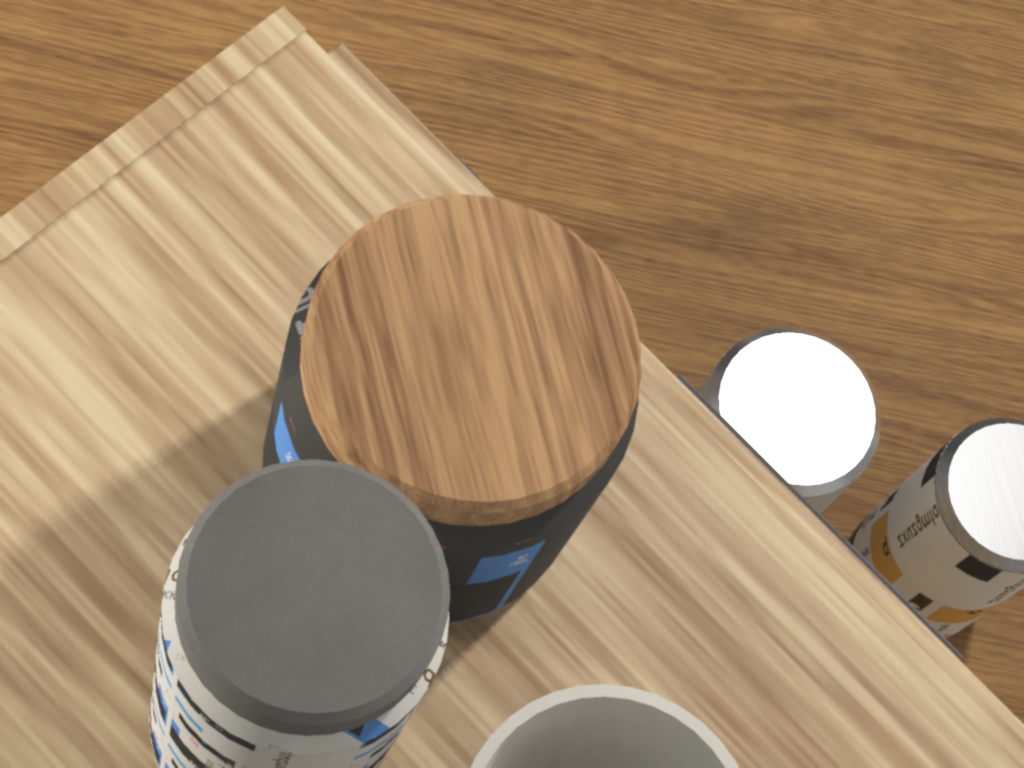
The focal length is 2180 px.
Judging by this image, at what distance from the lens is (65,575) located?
586mm

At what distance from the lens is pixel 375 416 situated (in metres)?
0.511

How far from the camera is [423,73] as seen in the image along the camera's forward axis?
1.041 meters

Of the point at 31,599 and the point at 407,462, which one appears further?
the point at 31,599

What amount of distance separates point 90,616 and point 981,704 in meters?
0.255

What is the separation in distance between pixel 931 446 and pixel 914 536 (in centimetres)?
12.1

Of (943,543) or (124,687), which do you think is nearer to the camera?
(124,687)

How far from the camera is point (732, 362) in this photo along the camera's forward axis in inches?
35.18

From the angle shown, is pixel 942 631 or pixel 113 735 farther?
pixel 942 631

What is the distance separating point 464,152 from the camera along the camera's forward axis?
103.0cm

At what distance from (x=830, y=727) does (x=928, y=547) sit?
0.992ft

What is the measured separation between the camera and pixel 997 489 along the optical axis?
881 millimetres

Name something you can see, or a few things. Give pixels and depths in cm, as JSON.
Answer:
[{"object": "can", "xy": [955, 527], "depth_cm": 87.4}]

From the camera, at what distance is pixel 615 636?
23.89 inches

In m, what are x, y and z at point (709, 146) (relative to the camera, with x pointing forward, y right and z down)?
(1.055, 0.096, -0.115)

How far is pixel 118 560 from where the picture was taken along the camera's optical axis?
59.0 cm

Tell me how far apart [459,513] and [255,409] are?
120 mm

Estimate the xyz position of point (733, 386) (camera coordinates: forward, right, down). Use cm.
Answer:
(89.0, 9.0, 0.1)
